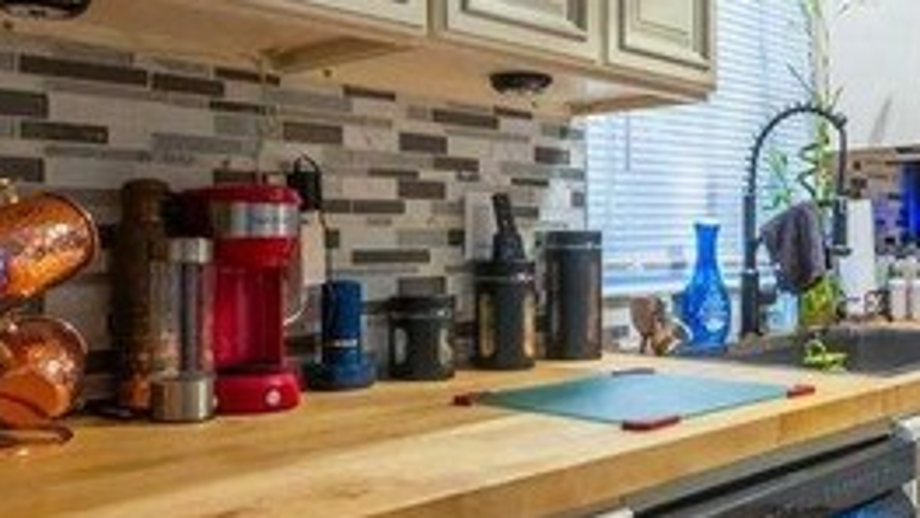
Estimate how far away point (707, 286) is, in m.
2.078
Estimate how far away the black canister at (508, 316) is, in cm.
167.1
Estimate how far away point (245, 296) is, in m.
1.275
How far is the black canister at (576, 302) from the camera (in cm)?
179.2
